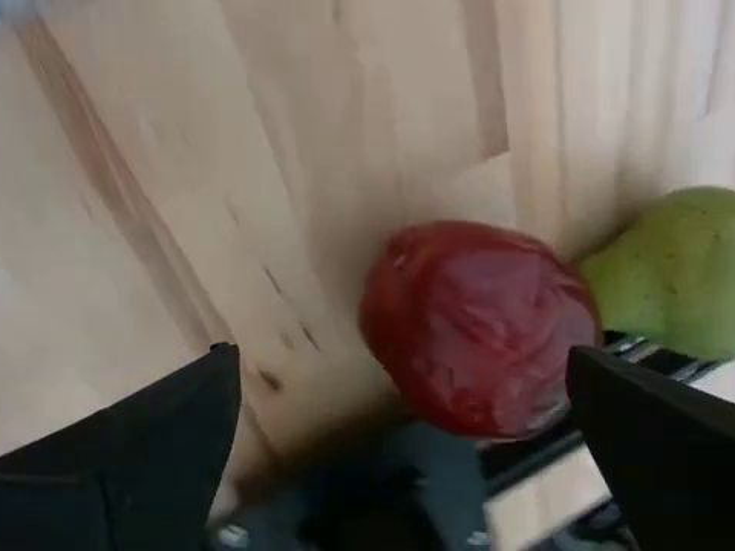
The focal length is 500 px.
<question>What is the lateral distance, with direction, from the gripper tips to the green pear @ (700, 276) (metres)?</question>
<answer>0.131 metres to the right</answer>
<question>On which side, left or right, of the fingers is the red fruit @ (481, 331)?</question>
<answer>Right</answer>
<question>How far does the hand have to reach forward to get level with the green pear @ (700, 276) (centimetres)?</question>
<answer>10.0 centimetres</answer>
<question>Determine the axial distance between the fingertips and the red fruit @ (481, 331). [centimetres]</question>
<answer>4.6 centimetres</answer>
